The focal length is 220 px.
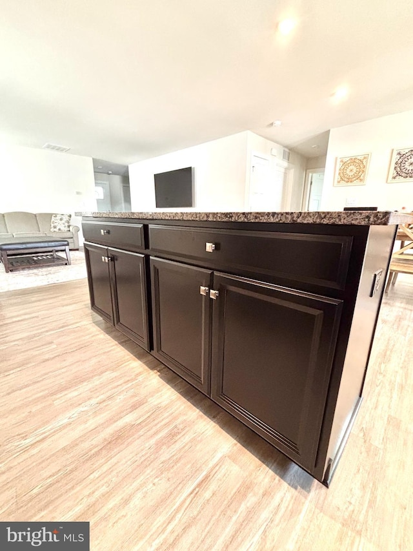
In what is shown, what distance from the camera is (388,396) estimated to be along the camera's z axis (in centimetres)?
120

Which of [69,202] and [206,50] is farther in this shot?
[69,202]

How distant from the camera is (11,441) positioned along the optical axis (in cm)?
92

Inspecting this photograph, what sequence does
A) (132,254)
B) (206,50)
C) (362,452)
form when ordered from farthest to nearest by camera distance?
1. (206,50)
2. (132,254)
3. (362,452)

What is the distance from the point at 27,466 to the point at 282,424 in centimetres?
95

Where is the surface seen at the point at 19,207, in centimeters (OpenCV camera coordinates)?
(-456, -165, 545)

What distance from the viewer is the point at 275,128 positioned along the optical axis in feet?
13.0

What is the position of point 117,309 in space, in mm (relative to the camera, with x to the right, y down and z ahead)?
(-605, 229, 1526)

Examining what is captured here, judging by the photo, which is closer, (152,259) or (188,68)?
(152,259)

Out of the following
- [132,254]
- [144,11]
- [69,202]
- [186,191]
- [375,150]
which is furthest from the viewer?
[69,202]

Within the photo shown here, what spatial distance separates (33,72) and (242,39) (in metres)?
2.31

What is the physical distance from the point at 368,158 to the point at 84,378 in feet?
14.9

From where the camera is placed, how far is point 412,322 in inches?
79.9

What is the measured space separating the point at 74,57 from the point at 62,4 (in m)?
0.64

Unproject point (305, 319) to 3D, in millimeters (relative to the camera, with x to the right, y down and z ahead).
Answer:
(277, 123, 627)

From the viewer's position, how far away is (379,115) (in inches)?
131

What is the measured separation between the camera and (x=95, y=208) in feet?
22.0

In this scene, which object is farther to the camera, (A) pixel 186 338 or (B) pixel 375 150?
(B) pixel 375 150

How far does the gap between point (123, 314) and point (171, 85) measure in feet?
9.40

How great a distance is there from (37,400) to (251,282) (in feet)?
4.09

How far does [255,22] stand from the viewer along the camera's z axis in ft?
5.91

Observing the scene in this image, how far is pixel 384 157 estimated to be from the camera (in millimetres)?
3322

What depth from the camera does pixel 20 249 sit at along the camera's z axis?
12.2 ft
